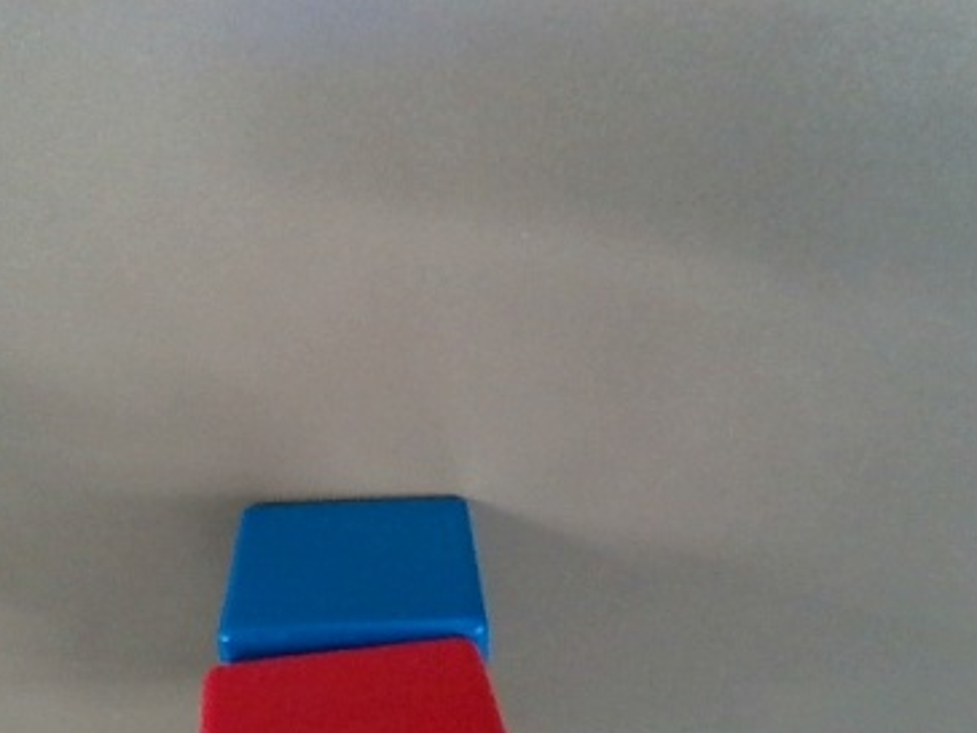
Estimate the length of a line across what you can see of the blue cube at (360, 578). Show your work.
True size ≈ 4.9 cm
Edge pixels: (227, 581), (480, 576)
Apparent size = √((480 - 227)² + (581 - 576)²) = 253 px
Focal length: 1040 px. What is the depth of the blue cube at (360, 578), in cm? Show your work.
Depth = focal length × true size / apparent size = 1040 × 4.9 / 253 = 20.1 cm
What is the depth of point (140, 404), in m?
0.214
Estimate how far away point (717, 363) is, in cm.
21.3
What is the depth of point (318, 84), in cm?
18.3
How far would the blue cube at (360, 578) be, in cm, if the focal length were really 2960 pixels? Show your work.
Depth = focal length × true size / apparent size = 2960 × 4.9 / 253 = 57.3 cm
